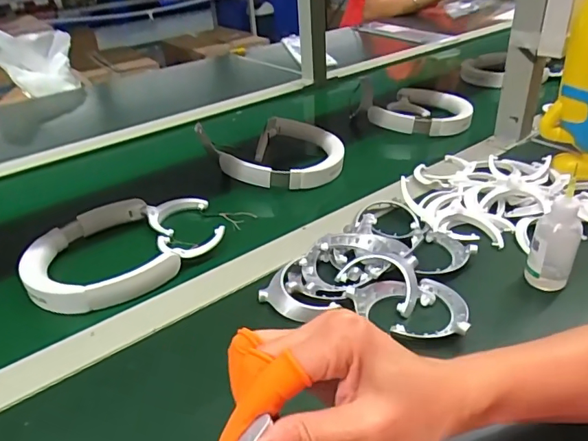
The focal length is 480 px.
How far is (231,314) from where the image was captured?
41.8 cm

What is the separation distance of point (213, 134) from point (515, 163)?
50.3 centimetres

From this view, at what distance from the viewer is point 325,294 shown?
42.9cm

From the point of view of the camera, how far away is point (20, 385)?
14.63 inches

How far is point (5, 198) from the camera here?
0.710 metres

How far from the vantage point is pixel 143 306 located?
1.429ft

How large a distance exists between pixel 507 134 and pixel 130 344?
58.2cm

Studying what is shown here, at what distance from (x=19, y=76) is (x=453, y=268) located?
121.5 centimetres

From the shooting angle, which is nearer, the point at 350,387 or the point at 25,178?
the point at 350,387

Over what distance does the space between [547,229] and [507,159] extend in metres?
0.237

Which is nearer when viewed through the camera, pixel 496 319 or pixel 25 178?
pixel 496 319

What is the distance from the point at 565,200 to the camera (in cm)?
39.2

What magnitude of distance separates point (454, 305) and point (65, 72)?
46.58 inches

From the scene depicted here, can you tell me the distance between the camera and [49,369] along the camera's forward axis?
15.08 inches

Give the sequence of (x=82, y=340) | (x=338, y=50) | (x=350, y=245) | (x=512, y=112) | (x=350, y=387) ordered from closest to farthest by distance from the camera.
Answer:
1. (x=350, y=387)
2. (x=82, y=340)
3. (x=350, y=245)
4. (x=512, y=112)
5. (x=338, y=50)

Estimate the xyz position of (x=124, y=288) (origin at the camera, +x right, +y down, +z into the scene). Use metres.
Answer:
(-0.159, 0.064, 0.455)

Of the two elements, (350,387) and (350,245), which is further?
(350,245)

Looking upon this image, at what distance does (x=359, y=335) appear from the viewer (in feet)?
0.713

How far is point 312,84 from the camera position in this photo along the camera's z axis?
0.986m

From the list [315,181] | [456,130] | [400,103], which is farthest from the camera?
[400,103]

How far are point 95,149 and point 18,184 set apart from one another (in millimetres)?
120

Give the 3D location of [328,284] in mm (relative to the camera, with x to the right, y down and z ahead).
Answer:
(32, 58, 440)

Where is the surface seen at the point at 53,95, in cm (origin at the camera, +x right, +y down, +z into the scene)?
(-56.9, -29.7, 114.6)
